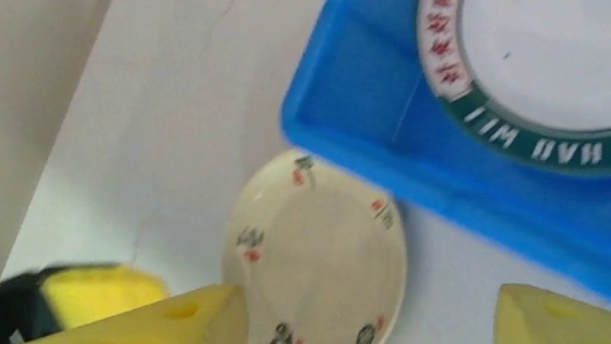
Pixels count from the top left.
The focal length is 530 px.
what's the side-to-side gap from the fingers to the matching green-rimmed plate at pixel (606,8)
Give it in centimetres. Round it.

right: 12 centimetres

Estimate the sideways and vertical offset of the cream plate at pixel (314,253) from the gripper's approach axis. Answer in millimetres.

left: 37 millimetres, down: 166 millimetres

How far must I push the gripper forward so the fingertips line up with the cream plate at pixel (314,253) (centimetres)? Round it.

21 centimetres

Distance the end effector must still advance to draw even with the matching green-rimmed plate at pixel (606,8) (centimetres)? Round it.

19 centimetres

